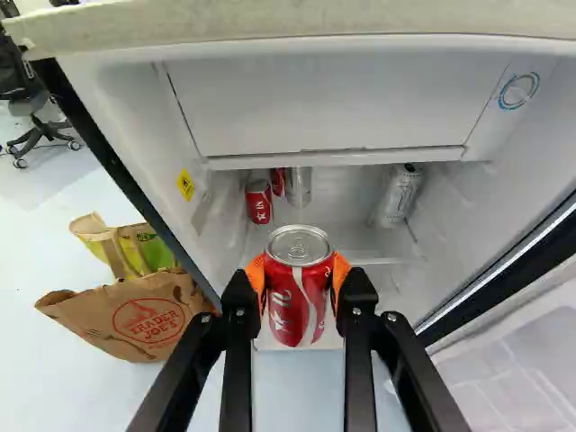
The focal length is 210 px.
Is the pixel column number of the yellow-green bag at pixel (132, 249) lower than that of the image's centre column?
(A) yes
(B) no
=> (A)
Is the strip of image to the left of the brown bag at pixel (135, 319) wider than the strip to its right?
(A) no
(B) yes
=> (A)
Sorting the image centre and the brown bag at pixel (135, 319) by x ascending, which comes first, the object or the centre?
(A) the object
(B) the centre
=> (A)
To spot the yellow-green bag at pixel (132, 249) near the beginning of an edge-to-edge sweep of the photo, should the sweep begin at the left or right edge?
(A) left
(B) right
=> (A)
